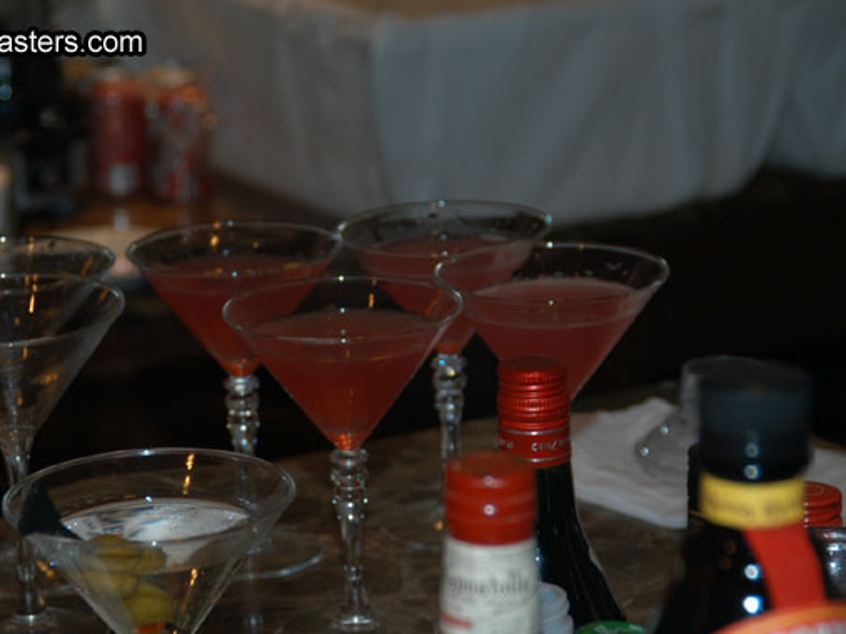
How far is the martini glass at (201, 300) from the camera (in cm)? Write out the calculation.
Edge pixels: (189, 226), (311, 566)
Actual span ≈ 19.7 cm
Span in the image = √((311 - 189)² + (566 - 226)²) = 361 px
Focal length ≈ 3050 px
Depth = focal length × actual span / span in the image = 3050 × 19.7 / 361 = 166.4 cm
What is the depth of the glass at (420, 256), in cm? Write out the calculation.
Edge pixels: (444, 200), (444, 458)
Actual span ≈ 14.3 cm
Span in the image = 458 - 200 = 258 px
Depth = focal length × actual span / span in the image = 3050 × 14.3 / 258 = 169.1 cm
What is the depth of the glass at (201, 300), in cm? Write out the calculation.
Edge pixels: (189, 226), (311, 566)
Actual span ≈ 19.7 cm
Span in the image = √((311 - 189)² + (566 - 226)²) = 361 px
Depth = focal length × actual span / span in the image = 3050 × 19.7 / 361 = 166.4 cm
